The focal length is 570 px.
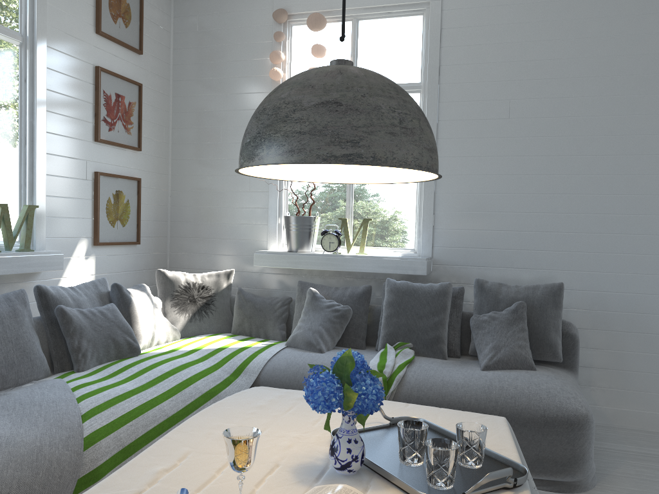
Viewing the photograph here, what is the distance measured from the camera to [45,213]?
4.00m

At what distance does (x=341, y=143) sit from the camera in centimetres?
139

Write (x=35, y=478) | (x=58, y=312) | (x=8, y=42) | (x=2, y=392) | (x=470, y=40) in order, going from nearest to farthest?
(x=35, y=478)
(x=2, y=392)
(x=58, y=312)
(x=8, y=42)
(x=470, y=40)

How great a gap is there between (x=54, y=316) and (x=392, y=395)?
6.94ft

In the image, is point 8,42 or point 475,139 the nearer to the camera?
point 8,42

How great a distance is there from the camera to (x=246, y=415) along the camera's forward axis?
217cm

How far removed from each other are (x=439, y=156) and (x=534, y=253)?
108 cm

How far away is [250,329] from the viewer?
15.2 ft

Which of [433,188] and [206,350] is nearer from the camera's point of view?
[206,350]

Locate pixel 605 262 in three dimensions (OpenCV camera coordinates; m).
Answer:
(2.10, 0.04, 4.35)

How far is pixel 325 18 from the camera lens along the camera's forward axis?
4978 millimetres

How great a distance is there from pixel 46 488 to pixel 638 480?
3176 millimetres

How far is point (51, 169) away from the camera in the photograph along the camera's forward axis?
4.05 m

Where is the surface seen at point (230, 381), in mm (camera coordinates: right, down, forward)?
(-642, 799, 3684)

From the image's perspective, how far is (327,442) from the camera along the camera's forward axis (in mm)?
1926

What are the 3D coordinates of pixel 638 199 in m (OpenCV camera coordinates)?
(2.31, -0.44, 4.27)

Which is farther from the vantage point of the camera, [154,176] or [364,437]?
[154,176]

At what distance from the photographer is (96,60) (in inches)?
175

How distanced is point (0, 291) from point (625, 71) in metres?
4.66

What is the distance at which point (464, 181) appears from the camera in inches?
183

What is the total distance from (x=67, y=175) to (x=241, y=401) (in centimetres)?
272

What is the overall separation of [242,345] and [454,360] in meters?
1.56

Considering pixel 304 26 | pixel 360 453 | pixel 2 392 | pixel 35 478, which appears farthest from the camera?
pixel 304 26
